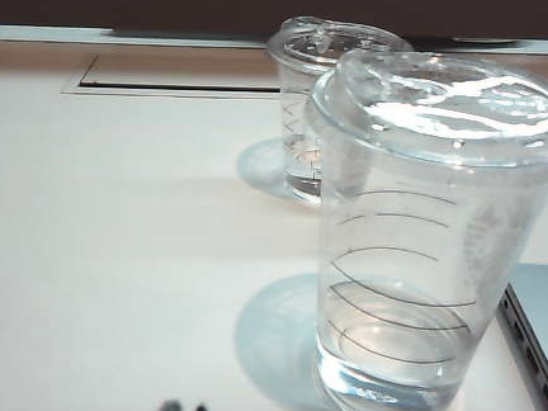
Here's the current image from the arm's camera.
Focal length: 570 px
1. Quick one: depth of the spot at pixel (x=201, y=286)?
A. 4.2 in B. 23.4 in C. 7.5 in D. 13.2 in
D
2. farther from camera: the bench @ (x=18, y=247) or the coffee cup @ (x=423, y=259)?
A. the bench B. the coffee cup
A
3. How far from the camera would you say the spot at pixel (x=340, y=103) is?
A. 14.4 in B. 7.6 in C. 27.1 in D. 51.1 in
B
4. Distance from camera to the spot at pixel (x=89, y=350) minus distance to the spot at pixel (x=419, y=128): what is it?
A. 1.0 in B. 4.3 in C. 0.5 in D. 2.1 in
B
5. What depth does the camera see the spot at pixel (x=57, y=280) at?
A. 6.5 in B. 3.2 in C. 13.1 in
C
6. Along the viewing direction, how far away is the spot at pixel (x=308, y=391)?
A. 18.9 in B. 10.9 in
B
